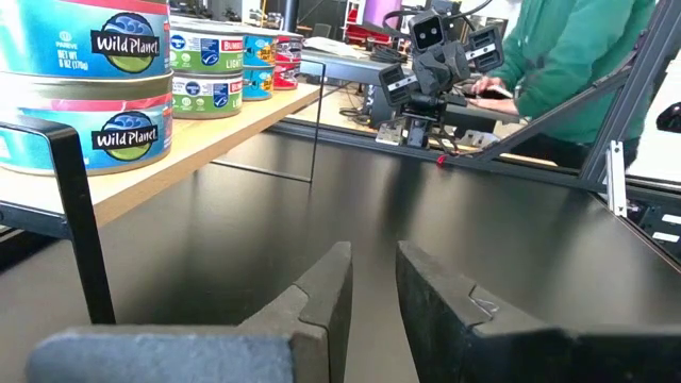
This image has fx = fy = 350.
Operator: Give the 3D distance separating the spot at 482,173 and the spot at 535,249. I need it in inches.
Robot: 11.4 inches
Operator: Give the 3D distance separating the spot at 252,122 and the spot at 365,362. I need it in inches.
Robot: 8.5 inches
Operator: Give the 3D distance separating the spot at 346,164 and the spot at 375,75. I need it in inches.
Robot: 20.4 inches
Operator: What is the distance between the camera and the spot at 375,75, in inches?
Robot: 42.4 inches
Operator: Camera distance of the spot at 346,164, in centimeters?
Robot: 67.5 centimeters
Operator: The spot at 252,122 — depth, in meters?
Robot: 0.287 meters
